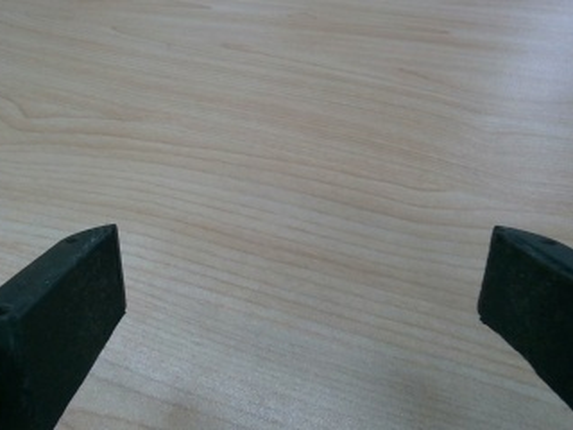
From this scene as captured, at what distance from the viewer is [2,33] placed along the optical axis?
0.276 meters

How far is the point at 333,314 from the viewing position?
0.437ft

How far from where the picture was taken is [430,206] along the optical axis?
164 mm

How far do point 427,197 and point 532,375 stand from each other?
0.244ft

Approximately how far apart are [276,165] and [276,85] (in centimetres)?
6.9

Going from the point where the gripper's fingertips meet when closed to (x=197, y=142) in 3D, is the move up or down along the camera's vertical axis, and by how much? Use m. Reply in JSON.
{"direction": "up", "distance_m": 0.042}

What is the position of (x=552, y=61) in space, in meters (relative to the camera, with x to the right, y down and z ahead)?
(0.158, -0.091, 0.239)

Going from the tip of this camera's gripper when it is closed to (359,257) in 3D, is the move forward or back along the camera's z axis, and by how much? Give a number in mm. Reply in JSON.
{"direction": "forward", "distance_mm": 36}

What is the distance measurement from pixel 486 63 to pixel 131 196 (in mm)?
216

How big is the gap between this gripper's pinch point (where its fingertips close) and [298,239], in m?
0.041

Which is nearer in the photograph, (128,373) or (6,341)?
(6,341)

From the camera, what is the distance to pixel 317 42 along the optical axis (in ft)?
0.843

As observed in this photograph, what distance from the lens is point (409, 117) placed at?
0.204 metres

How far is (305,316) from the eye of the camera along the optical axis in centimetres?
13.3

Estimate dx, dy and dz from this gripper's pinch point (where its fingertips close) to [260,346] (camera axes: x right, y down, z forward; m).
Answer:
(-0.011, 0.036, 0.013)

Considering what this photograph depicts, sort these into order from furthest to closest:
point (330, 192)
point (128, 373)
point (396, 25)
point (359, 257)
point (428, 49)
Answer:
point (396, 25) > point (428, 49) > point (330, 192) > point (359, 257) > point (128, 373)

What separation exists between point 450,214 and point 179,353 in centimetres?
11.7

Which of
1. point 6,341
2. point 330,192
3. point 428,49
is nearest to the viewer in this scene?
point 6,341

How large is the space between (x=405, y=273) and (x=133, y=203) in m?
0.115

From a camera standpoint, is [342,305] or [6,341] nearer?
[6,341]

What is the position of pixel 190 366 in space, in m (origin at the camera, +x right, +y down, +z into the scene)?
(-0.030, 0.048, 0.121)

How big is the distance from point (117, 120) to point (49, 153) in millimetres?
38

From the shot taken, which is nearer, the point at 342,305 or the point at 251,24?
the point at 342,305

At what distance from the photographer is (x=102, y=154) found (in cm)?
18.6

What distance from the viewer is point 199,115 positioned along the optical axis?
0.206 m

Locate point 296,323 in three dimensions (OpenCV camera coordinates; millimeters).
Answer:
(3, 36, 131)

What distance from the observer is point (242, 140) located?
19.3cm
